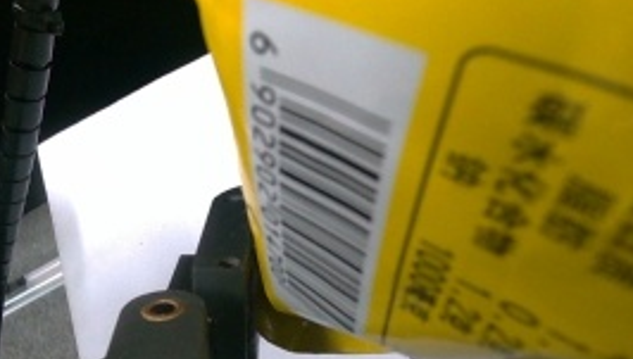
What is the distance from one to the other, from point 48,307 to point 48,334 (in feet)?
0.231

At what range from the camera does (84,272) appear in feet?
0.920

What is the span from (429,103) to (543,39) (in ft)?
0.036

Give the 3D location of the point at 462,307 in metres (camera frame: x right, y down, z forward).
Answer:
(0.015, 0.014, 0.055)

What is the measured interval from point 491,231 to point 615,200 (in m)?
0.012

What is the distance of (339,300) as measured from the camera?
0.068 m

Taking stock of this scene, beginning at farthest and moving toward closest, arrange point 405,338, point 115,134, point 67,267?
1. point 115,134
2. point 67,267
3. point 405,338

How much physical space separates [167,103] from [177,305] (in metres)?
0.318

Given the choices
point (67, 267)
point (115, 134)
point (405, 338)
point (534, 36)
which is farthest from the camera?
point (115, 134)

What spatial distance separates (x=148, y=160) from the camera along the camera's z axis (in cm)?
33.3

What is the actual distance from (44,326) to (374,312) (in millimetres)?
1224

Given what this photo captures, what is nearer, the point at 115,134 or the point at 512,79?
the point at 512,79

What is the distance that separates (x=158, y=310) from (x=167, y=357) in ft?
0.041

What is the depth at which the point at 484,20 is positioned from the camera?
46 millimetres

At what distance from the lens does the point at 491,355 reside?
60mm

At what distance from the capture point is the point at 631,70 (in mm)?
44

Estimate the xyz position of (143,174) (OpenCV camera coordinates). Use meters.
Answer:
(-0.110, -0.003, 0.324)

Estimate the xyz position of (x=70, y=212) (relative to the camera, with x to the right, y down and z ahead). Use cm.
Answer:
(-15.7, 2.1, 31.8)

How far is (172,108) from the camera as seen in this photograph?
365 mm

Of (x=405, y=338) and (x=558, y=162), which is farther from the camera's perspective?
(x=405, y=338)

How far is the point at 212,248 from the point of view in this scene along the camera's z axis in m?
0.088

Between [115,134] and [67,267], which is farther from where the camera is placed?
[115,134]

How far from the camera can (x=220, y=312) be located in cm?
8.3
